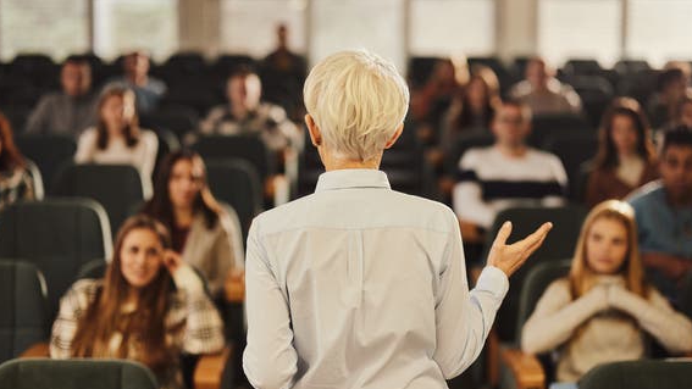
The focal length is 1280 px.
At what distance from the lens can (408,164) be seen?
939 cm

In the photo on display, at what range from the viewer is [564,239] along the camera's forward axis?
4.88 m

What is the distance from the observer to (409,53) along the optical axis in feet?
47.9

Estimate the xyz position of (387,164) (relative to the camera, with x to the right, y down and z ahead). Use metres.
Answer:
(0.31, -0.22, 9.45)

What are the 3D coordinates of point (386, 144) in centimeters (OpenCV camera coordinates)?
(6, -8, 198)

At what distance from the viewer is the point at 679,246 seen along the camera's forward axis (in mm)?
5024

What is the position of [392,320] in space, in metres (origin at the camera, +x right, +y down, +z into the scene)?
(0.07, 0.19, 1.96)

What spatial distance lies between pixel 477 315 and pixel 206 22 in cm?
1282

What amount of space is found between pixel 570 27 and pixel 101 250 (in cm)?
1042

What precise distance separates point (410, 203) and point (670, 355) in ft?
7.13

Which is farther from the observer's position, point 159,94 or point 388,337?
point 159,94

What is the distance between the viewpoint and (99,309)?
12.8 feet

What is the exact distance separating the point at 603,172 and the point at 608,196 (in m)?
0.16

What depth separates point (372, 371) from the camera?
1.97 meters

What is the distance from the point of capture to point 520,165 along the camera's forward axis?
19.9 ft

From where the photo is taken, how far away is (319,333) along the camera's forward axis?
6.48 ft

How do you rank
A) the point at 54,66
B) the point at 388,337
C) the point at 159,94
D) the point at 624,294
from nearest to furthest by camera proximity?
the point at 388,337 → the point at 624,294 → the point at 159,94 → the point at 54,66

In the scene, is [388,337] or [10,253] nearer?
[388,337]

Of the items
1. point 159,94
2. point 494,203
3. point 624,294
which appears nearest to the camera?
point 624,294

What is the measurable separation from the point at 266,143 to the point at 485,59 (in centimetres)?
591

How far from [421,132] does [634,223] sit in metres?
4.90

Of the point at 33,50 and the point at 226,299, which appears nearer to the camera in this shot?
the point at 226,299

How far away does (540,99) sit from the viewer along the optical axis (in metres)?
9.46
